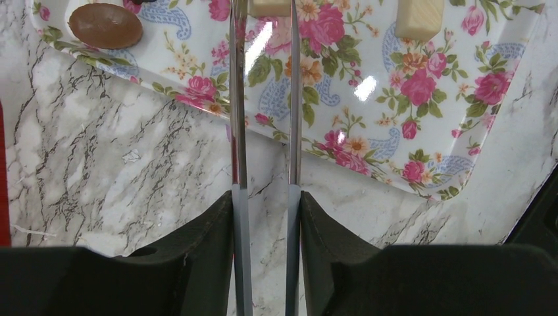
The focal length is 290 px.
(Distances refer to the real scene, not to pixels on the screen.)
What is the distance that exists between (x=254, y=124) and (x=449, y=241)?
7.01 inches

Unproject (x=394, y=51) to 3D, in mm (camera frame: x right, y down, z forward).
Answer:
(79, -77, 199)

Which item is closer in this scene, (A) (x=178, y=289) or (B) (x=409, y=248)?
(B) (x=409, y=248)

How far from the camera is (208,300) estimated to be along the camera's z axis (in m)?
0.086

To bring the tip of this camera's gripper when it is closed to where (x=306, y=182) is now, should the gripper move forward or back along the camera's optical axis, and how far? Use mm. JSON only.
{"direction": "forward", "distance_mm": 55}

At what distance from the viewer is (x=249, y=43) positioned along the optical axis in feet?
0.610

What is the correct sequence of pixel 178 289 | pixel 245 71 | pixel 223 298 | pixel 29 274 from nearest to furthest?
pixel 29 274
pixel 178 289
pixel 223 298
pixel 245 71

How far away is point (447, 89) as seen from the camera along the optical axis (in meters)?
0.207

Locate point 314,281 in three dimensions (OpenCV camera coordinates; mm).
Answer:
(10, 36, 86)

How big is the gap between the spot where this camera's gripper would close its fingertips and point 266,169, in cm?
5.2

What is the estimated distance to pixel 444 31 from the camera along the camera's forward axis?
0.662ft

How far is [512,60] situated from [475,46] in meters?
0.026

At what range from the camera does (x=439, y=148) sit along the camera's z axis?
0.211 metres

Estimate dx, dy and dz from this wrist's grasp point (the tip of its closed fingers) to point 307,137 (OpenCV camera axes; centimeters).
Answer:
(2.5, -3.5, 4.7)

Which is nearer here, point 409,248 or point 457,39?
point 409,248

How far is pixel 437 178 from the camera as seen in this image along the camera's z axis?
21.2 centimetres

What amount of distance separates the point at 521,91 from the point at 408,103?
96 mm

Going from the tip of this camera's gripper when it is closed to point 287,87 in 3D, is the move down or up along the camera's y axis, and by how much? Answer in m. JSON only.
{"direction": "up", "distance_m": 0.068}

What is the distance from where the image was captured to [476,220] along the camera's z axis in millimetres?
224

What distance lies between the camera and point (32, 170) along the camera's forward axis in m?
0.181

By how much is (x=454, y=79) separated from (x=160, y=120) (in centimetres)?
21.0

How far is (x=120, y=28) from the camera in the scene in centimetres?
16.1

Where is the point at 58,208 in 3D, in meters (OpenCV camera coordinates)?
(-0.146, 0.031, 0.185)

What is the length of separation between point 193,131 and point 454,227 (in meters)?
0.209

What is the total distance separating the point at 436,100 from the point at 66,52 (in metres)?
0.241

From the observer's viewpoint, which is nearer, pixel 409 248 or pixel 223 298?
pixel 409 248

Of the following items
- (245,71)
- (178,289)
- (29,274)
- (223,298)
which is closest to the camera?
(29,274)
